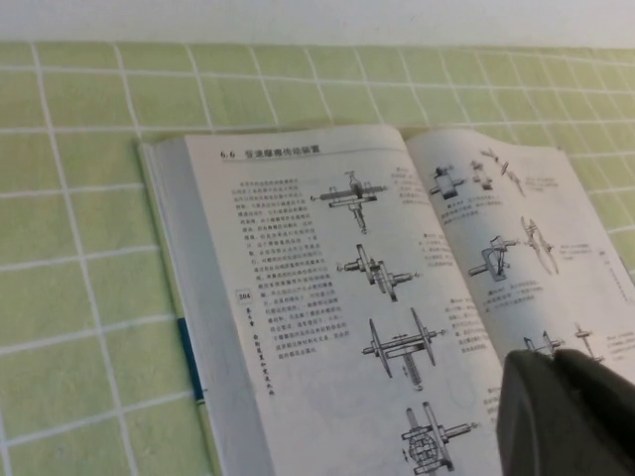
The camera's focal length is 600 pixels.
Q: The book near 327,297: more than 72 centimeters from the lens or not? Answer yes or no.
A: no
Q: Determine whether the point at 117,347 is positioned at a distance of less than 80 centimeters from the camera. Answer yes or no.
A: yes
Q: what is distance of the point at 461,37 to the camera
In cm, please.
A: 58.9
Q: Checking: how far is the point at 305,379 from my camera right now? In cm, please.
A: 33.8
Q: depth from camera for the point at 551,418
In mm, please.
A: 85
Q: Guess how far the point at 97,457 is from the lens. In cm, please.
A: 28.7
